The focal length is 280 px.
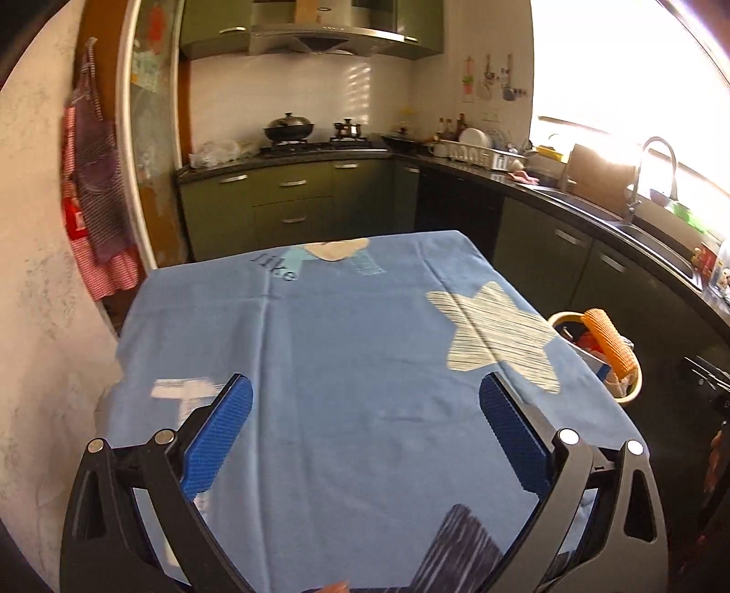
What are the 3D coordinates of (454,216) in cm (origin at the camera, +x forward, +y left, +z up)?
(123.7, -43.4, 39.9)

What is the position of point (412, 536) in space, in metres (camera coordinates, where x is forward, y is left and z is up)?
(0.151, -0.037, -0.175)

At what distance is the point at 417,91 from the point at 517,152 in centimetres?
109.6

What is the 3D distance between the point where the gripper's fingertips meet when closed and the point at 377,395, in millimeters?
148

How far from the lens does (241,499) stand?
0.550ft

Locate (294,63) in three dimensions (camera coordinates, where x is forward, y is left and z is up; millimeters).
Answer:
(1405, 476, 1669)

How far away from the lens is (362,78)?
1639 mm

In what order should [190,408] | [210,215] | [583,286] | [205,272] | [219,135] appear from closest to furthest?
[190,408], [205,272], [583,286], [210,215], [219,135]

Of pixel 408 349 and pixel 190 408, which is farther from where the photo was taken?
pixel 408 349

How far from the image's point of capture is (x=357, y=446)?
0.219 metres

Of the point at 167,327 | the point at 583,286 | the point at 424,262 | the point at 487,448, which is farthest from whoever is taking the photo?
the point at 583,286

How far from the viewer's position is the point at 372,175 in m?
1.590

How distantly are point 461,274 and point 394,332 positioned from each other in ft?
0.649

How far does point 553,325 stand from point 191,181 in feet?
5.338

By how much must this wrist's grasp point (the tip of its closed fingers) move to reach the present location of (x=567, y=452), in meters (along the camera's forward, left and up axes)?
(-0.076, -0.058, -0.008)

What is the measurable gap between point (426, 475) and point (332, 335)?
19.4 cm

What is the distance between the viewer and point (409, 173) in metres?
1.478

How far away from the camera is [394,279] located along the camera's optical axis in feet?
1.464

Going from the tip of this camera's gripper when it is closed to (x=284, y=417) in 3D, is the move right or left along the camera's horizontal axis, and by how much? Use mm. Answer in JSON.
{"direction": "left", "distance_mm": 72}

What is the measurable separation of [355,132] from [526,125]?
1.087 m

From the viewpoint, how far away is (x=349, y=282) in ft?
1.422

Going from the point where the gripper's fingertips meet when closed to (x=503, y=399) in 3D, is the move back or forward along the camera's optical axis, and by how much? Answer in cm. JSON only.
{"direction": "back", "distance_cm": 4.3}

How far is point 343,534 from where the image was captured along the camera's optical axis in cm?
15.3

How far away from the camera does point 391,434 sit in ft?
0.753

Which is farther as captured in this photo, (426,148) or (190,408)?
(426,148)

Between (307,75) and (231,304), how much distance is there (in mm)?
1972

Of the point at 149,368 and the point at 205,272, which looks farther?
the point at 205,272
